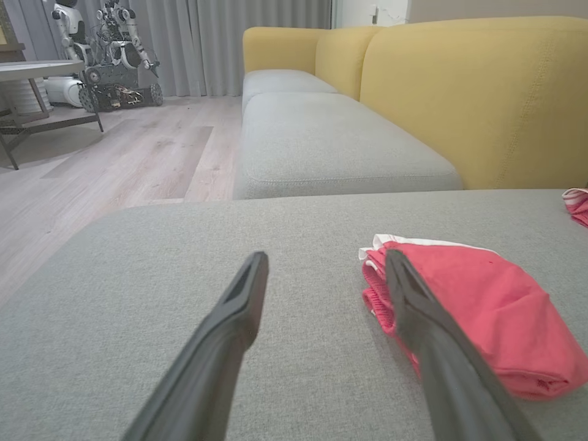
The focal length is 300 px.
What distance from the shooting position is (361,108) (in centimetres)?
122.3

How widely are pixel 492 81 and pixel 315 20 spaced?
3233mm

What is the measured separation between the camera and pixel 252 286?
0.088m

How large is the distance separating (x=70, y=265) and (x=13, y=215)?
1168 mm

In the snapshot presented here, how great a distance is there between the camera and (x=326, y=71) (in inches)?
87.71

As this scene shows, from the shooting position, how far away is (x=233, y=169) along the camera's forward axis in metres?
1.598

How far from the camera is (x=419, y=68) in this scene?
97.9 centimetres

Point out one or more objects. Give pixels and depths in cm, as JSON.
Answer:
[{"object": "table", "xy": [0, 73], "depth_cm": 153.6}]

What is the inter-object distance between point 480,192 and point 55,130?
2.723 metres

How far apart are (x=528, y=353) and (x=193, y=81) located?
3.880 meters

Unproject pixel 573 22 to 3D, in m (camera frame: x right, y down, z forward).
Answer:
(0.571, -0.411, 0.546)

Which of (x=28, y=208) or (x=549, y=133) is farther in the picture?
(x=28, y=208)

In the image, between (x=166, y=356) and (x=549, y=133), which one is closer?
(x=166, y=356)

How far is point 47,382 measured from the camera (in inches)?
9.42

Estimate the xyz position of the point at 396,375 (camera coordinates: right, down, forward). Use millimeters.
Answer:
(81, 123, 225)

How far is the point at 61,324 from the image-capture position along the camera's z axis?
292mm

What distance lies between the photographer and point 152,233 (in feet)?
1.375

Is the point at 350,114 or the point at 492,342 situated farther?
the point at 350,114
